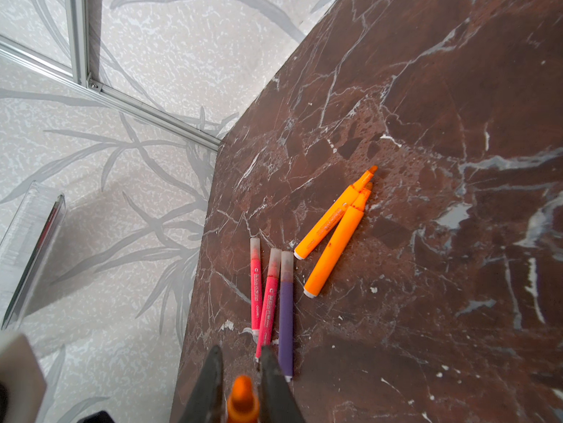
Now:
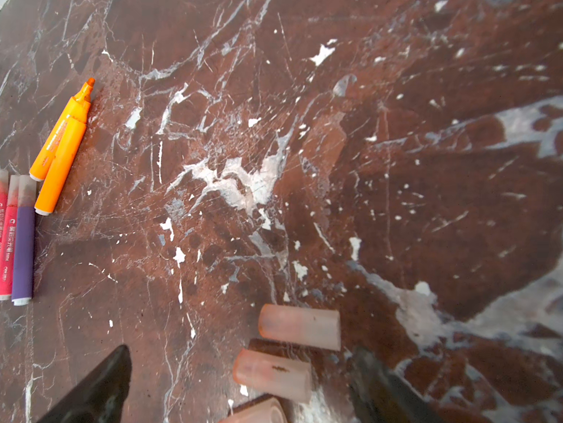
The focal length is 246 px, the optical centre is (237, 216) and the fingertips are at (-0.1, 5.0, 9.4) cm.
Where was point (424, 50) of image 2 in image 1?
out of view
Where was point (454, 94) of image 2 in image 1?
out of view
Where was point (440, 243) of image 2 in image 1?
out of view
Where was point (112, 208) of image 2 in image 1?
[421, 323]
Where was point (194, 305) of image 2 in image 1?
out of view
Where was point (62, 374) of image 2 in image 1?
out of view
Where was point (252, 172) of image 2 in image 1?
out of view
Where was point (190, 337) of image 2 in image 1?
out of view
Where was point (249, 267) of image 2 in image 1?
out of view
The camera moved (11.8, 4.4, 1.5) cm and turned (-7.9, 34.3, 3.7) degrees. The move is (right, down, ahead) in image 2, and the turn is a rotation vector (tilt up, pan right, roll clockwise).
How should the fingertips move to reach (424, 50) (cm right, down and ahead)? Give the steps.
In image 1: out of view, so can't triangulate
Depth by eye ≈ 11.2 cm
Right of the camera ≈ 8.6 cm
Down from the camera ≈ -7.1 cm
Offset = (right, down, depth) − fingertips = (8.6, -7.1, 11.2) − (-0.1, 5.0, 9.4) = (8.7, -12.1, 1.8) cm
Between the fingers? no
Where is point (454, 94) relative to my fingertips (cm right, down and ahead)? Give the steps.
In image 1: out of view, so can't triangulate
Depth by eye ≈ 10.4 cm
Right of the camera ≈ 9.2 cm
Down from the camera ≈ -4.9 cm
Offset = (right, down, depth) − fingertips = (9.2, -4.9, 10.4) − (-0.1, 5.0, 9.4) = (9.3, -9.9, 1.0) cm
Between the fingers? no
